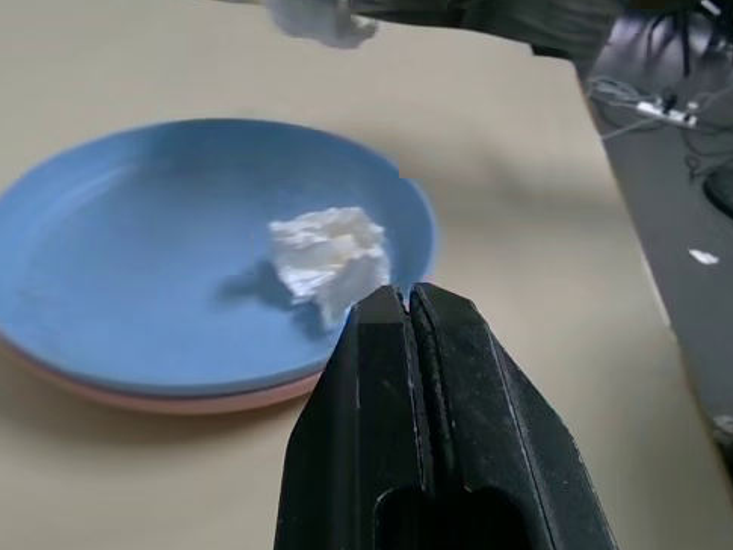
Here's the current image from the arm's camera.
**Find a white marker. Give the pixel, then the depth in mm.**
I can't tell, because I don't see any white marker.

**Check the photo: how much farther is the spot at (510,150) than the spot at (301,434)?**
333 mm

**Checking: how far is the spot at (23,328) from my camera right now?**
210 mm

